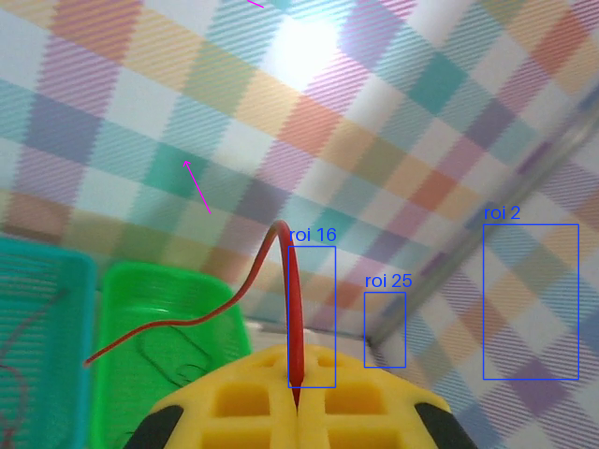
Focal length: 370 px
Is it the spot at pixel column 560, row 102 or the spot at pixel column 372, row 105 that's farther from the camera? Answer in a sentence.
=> Seen from the camera, of the spot at pixel column 560, row 102 and the spot at pixel column 372, row 105 the further one is the spot at pixel column 560, row 102.
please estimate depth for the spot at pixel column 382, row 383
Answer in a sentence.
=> The z-distance from the camera to the spot at pixel column 382, row 383 is 3 inches.
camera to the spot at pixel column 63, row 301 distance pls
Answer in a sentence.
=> The spot at pixel column 63, row 301 appears at a camera distance of 25 inches.
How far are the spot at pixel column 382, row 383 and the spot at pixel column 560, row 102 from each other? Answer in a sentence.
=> Going straight from the spot at pixel column 382, row 383 to the spot at pixel column 560, row 102 covers 37 inches.
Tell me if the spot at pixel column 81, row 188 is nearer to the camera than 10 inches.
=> no
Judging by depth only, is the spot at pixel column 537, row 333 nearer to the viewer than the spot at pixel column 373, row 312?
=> yes
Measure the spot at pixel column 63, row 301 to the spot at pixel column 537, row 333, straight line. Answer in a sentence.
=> The actual distance between the spot at pixel column 63, row 301 and the spot at pixel column 537, row 333 is close to 37 inches.
